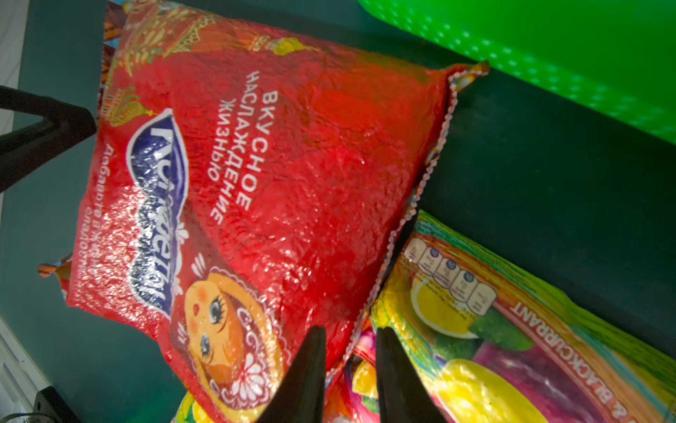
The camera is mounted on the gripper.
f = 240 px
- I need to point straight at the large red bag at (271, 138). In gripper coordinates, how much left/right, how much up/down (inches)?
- left: 1.2 in, up: 2.6 in
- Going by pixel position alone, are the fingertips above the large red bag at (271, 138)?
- no
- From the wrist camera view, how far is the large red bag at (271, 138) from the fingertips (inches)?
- 3.4 in
